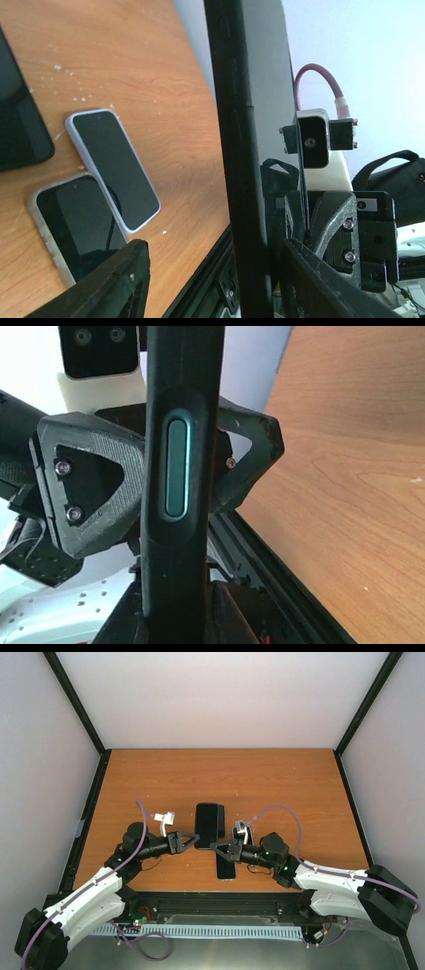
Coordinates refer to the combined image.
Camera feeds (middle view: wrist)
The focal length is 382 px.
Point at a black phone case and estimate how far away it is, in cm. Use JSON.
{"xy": [183, 431], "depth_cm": 6.7}
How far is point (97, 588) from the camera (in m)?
0.415
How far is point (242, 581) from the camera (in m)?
0.496
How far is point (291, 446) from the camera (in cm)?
49.1
